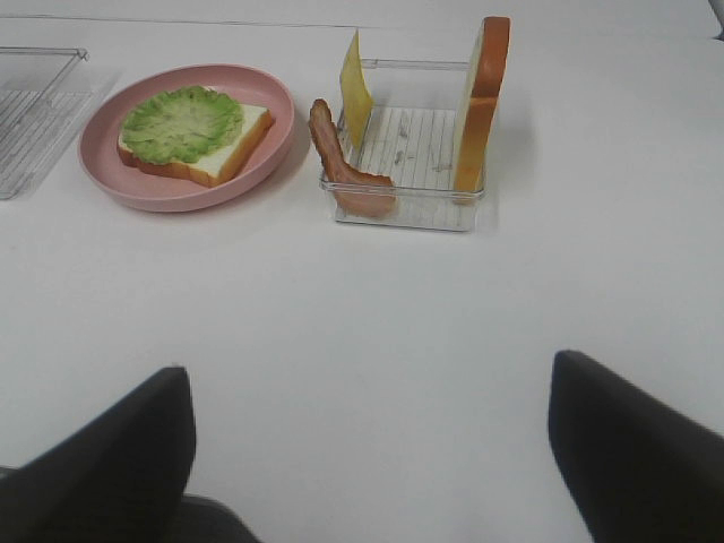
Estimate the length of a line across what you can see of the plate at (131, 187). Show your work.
Physical size: about 19.9 cm
Opposite edges: (82, 165), (293, 112)
Size in the image = sqrt((293 - 82)^2 + (165 - 112)^2) = 218 px
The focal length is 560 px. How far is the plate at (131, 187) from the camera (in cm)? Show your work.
Distance = focal length * physical size / size in the image = 560 * 19.9 / 218 = 51.1 cm
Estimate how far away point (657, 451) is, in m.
0.081
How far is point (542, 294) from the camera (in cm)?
43.1
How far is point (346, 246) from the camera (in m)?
0.473
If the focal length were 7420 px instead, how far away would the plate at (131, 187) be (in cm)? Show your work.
Distance = focal length * physical size / size in the image = 7420 * 19.9 / 218 = 677.3 cm
